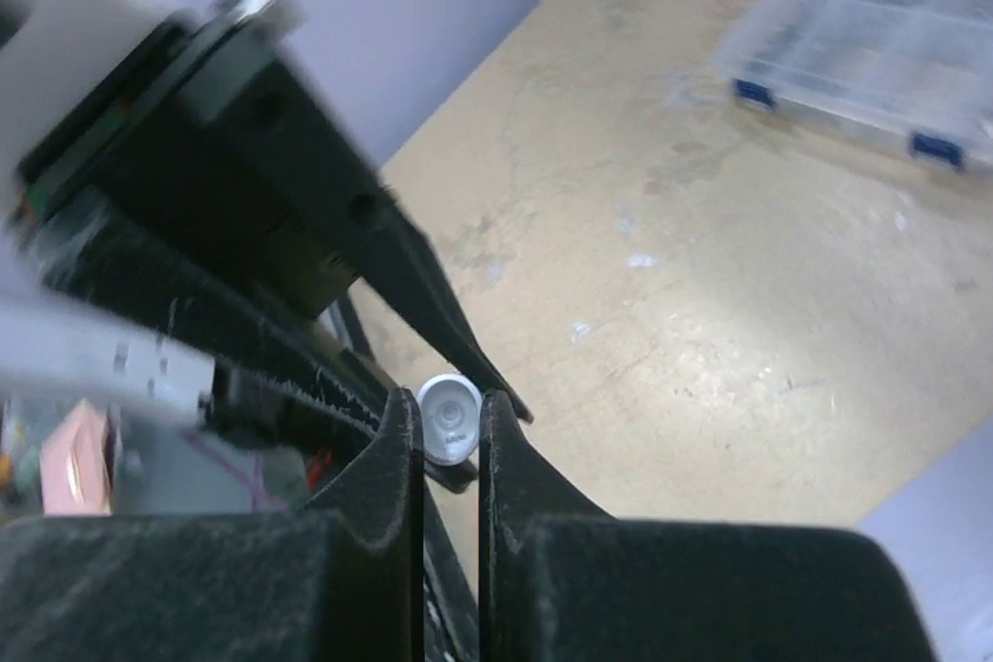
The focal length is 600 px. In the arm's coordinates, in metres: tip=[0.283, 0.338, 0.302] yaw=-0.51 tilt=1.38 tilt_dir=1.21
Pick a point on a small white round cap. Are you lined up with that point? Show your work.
Small white round cap: pixel (447, 396)
Going straight down, the gripper lands at: (748, 578)
Offset right in the image ≈ 0.006 m (as if seen from straight overhead; perspective puts the point's pixel left of the landing spot)
Offset up in the image ≈ 0.008 m
Image right, in the arm's axes = (cos(yaw), sin(yaw)) = (cos(-0.51), sin(-0.51)) = (0.873, -0.488)
Image up, in the arm's axes = (-sin(yaw), cos(yaw)) = (0.488, 0.873)
Move = offset right × image right + offset up × image up = 0.006 × (0.873, -0.488) + 0.008 × (0.488, 0.873) = (0.009, 0.004) m
Target = tip + move = (0.283, 0.338) + (0.009, 0.004) = (0.292, 0.342) m
Length of the move = √(0.009² + 0.004²) = 0.010 m
Lined up (within 0.02 m)? 0.010 < 0.02, so yes
